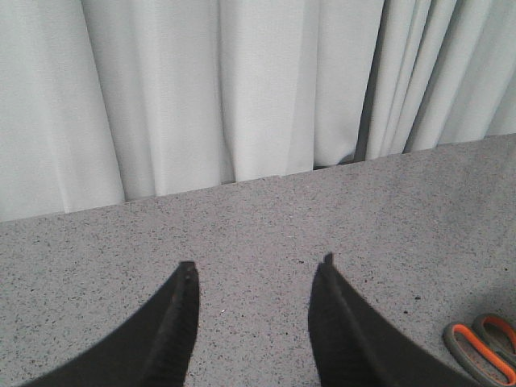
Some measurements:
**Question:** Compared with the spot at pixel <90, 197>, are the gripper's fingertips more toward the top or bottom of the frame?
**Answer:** bottom

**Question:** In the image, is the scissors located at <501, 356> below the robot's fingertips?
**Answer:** yes

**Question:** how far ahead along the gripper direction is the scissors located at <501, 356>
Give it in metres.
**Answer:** 0.194

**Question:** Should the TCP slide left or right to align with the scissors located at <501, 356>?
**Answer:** right

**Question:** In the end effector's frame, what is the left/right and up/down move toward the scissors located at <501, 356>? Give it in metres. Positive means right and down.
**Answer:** 0.232, 0.219

